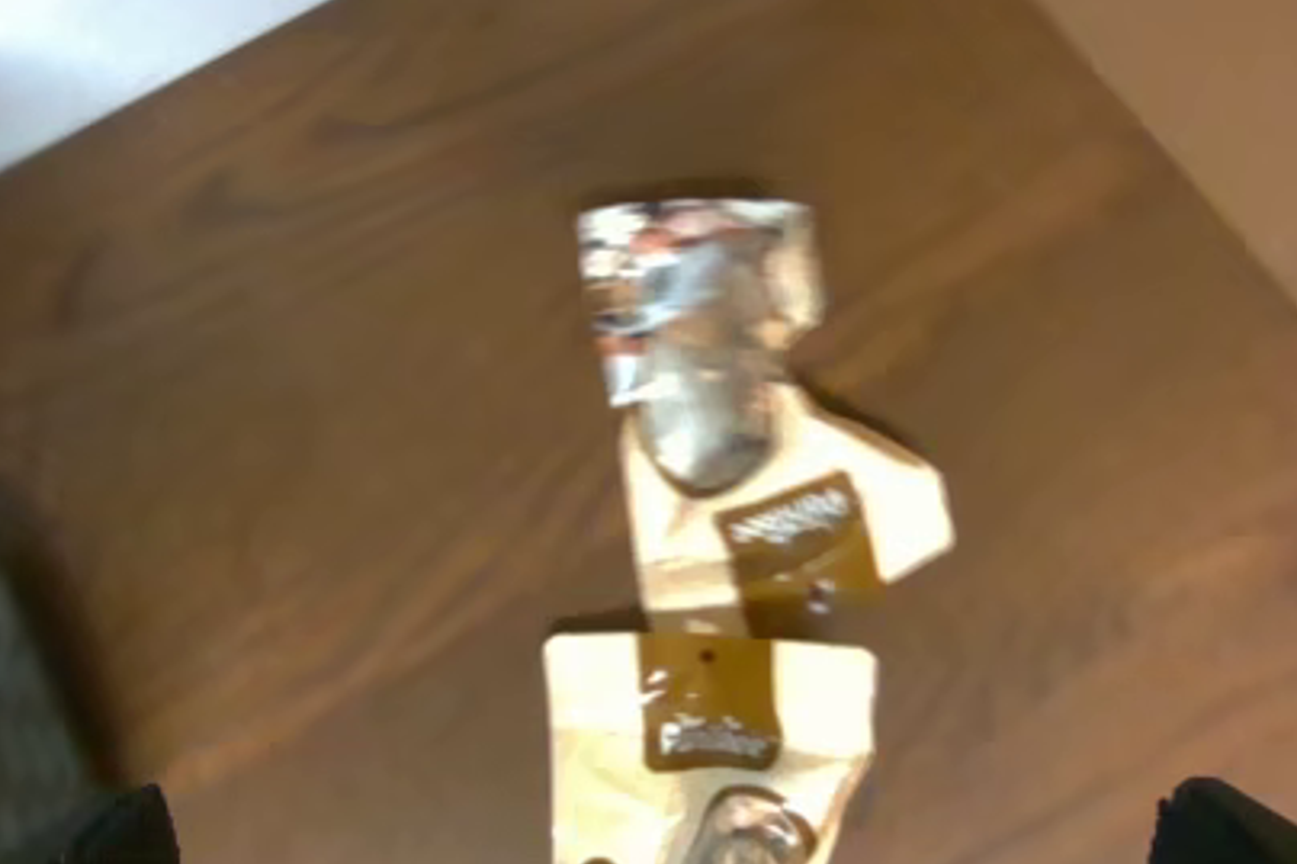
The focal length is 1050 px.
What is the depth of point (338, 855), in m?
0.49
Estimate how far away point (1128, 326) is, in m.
0.55
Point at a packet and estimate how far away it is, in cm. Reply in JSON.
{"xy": [714, 727], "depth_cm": 49.2}
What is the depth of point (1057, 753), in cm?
50.2
